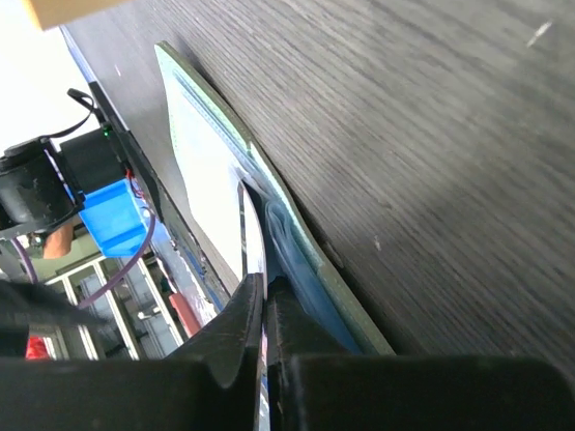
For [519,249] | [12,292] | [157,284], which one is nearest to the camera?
[519,249]

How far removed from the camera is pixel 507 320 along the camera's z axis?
70 millimetres

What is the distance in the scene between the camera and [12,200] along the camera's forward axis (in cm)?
43.0

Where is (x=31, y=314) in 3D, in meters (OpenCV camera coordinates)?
(-0.113, 0.044, 0.193)

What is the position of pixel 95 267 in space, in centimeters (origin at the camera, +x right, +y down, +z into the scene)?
(-201.4, 54.9, 462.0)

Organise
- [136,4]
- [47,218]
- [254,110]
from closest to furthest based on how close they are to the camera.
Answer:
[254,110] → [136,4] → [47,218]

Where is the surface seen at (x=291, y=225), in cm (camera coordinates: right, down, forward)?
(0.1, 0.3, 12.8)

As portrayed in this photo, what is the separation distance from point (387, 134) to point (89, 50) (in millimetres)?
458

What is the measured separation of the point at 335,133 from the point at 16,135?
2.627 ft

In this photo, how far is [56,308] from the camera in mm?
201

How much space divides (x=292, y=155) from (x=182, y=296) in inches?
29.99

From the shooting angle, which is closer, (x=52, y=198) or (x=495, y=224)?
(x=495, y=224)

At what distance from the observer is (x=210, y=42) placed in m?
0.13

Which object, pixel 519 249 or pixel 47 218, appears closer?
pixel 519 249

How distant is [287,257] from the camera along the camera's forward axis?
137 millimetres

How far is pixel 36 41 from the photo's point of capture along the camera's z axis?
26.19 inches

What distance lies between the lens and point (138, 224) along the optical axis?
100.9 cm

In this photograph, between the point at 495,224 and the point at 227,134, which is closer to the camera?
the point at 495,224

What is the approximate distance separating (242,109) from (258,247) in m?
0.04

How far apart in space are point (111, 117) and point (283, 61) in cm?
44.4

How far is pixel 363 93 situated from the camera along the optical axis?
7.7 cm

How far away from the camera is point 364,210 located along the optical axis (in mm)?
95

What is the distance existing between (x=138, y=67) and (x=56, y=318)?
14.5 centimetres
